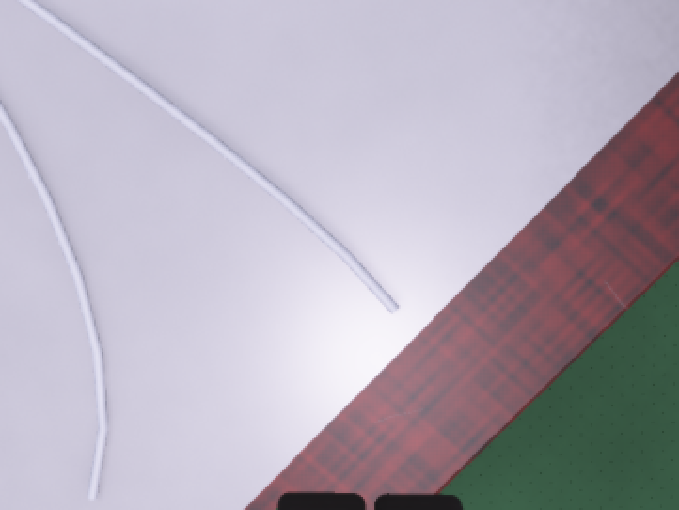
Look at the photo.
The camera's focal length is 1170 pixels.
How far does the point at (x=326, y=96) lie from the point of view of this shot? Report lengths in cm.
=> 40.1 cm
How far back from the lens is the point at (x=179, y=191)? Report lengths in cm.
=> 41.0 cm
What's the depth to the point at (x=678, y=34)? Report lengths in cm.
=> 39.5 cm
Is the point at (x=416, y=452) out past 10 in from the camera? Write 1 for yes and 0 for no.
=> 1
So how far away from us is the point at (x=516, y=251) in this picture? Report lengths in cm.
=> 41.5 cm
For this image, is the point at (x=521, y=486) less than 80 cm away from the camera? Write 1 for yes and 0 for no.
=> 0
